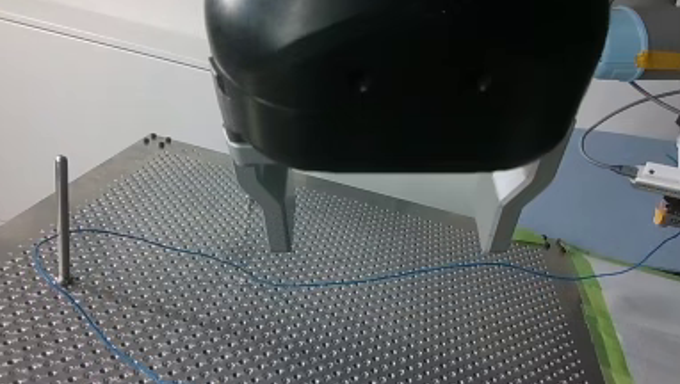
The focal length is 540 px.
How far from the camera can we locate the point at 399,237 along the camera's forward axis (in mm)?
895

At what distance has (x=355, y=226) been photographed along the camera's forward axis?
897mm

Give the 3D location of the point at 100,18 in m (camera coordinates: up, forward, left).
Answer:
(0.522, 1.668, 0.721)

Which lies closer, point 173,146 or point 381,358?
point 381,358

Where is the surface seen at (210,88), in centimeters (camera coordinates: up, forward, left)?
(28.3, 149.2, 35.1)

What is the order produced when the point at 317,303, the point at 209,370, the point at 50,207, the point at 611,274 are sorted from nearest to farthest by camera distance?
1. the point at 209,370
2. the point at 317,303
3. the point at 50,207
4. the point at 611,274

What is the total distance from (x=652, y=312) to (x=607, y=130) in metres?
0.726

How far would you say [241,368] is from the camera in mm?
561

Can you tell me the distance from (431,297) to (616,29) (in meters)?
0.402

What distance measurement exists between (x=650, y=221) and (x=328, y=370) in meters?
0.861

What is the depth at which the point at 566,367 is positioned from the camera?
67.6 cm

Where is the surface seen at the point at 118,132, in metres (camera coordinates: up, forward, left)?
(0.173, 1.595, 0.644)

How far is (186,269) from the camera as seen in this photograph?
0.697 m

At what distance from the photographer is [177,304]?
2.071 feet

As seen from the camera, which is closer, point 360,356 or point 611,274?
point 360,356

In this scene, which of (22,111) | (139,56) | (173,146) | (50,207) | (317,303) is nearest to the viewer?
(317,303)

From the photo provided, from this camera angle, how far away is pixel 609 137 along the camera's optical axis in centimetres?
138.3

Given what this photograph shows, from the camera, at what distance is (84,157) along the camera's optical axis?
1.648 meters

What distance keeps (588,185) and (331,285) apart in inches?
30.43

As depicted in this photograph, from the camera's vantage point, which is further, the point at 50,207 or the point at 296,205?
the point at 296,205

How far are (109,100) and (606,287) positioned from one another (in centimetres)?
134.9

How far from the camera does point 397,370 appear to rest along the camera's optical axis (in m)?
0.607
